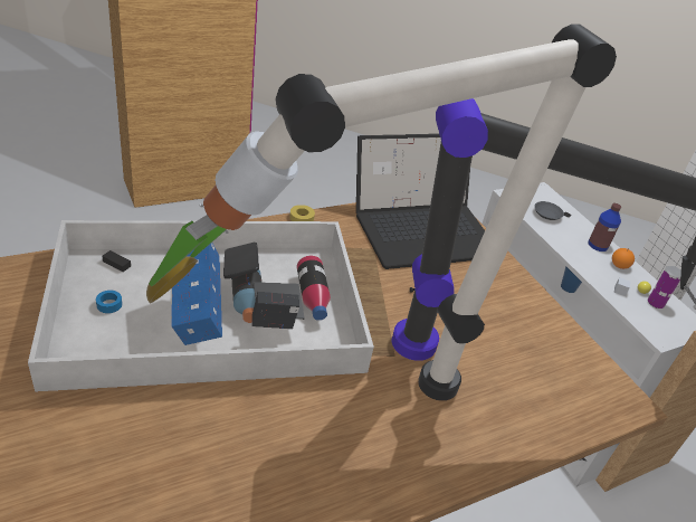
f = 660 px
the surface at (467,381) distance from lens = 4.3 feet.
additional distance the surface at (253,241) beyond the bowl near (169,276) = 2.2 feet.
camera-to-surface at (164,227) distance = 4.8 feet.
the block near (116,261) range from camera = 4.7 feet.
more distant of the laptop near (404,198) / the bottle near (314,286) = The laptop.
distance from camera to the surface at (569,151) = 3.5 feet.
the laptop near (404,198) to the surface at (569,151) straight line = 2.3 feet.
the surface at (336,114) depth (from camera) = 2.3 feet.
